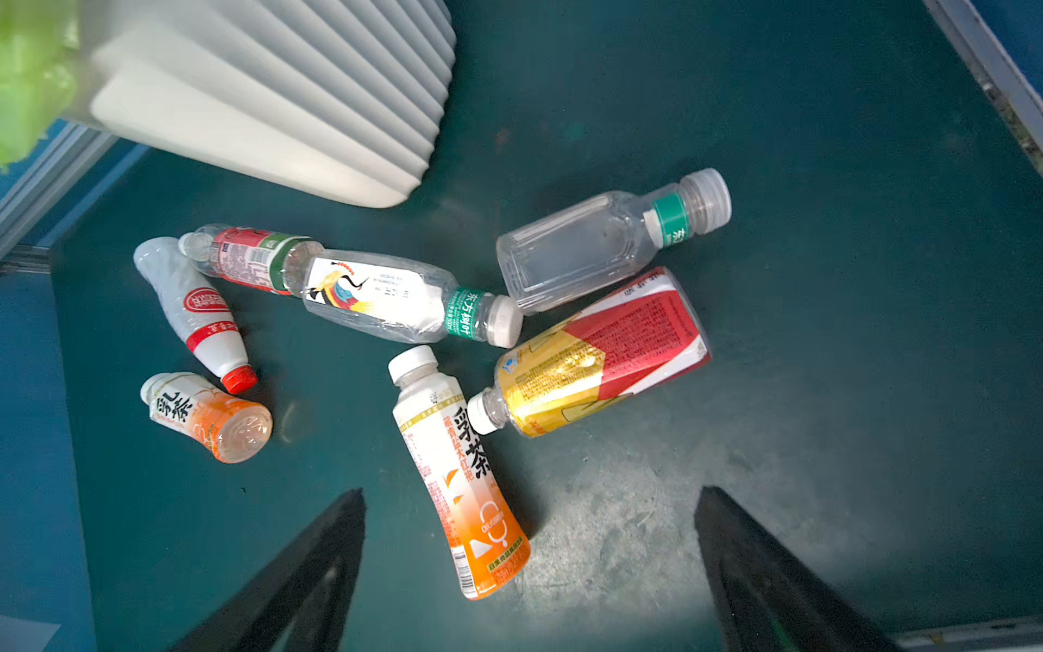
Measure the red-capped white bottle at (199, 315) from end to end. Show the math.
Real size ≈ 21.0 cm
Edges: (149, 240), (248, 389)
Size in the image = √((248 − 149)² + (389 − 240)²) = 179 px
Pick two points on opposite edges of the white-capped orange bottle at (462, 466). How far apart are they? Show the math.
Real size ≈ 5.2 cm
Edges: (423, 482), (486, 458)
Size in the image = √((486 − 423)² + (482 − 458)²) = 67 px
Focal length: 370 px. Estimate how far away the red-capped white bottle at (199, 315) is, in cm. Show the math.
Depth = focal length × real size / size in the image = 370 × 21.0 / 179 = 43.4 cm
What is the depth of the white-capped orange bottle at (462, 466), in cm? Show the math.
Depth = focal length × real size / size in the image = 370 × 5.2 / 67 = 28.7 cm
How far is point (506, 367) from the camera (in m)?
0.270
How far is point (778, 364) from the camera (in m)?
0.258
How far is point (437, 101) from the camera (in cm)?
33.3
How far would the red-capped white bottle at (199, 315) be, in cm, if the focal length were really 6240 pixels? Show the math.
Depth = focal length × real size / size in the image = 6240 × 21.0 / 179 = 732.1 cm
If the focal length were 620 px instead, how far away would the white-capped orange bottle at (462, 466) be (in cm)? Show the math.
Depth = focal length × real size / size in the image = 620 × 5.2 / 67 = 48.1 cm
